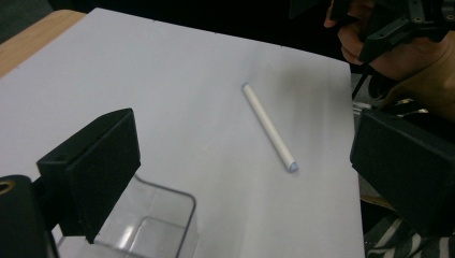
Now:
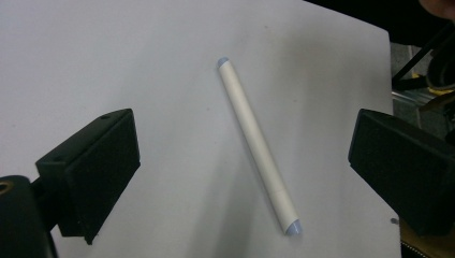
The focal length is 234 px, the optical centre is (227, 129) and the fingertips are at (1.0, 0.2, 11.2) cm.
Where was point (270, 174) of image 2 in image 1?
[277, 140]
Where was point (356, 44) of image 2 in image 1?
[327, 73]
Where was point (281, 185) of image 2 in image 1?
[284, 145]
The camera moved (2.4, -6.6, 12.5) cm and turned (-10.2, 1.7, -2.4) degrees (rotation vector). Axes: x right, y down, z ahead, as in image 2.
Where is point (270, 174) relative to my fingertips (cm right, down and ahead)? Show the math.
Same point in image 1: (277, 140)
Lens distortion: small
With the camera's turn undone = (277, 140) rotated by (10.2, -1.7, 2.4) degrees = (270, 100)
Disparity in y = 100 − 174 = -74 px
Pixels from centre = 100 − 129 = -29 px
Depth = (focal length × move down − pixels from centre × move ahead) ÷ disparity = (234 × (-6.6) − (-29) × 12.5) ÷ (-74) = (-1544.4 − (-362.5)) ÷ (-74) = -1181.9 ÷ (-74) = 16.0 cm
Right of the camera = (x − centre x) × depth ÷ focal length = (270 − 227) × 16.0 ÷ 234 = 2.9 cm
Down from the camera = (y − centre y) × depth ÷ focal length = (174 − 129) × 16.0 ÷ 234 = 3.1 cm
Offset = (right, down, depth) − fingertips = (2.9, 3.1, 16.0) − (1.0, 0.2, 11.2) = (1.9, 2.9, 4.8) cm
Between the fingers? no
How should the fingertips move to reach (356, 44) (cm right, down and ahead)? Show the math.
Same point in image 1: (327, 73)
Lens distortion: small
With the camera's turn undone = (327, 73) rotated by (10.2, -1.7, 2.4) degrees = (328, 32)
Disparity in x = 328 − 356 = -28 px
Pixels from centre = 328 − 227 = 101 px
Depth = (focal length × move right − pixels from centre × move ahead) ÷ disparity = (234 × 2.4 − 101 × 12.5) ÷ (-28) = (561.6 − 1262.5) ÷ (-28) = -700.9 ÷ (-28) = 25.0 cm
Right of the camera ≈ 14.0 cm
Down from the camera ≈ -9.1 cm
Offset = (right, down, depth) − fingertips = (14.0, -9.1, 25.0) − (1.0, 0.2, 11.2) = (13.0, -9.3, 13.8) cm
Between the fingers? no
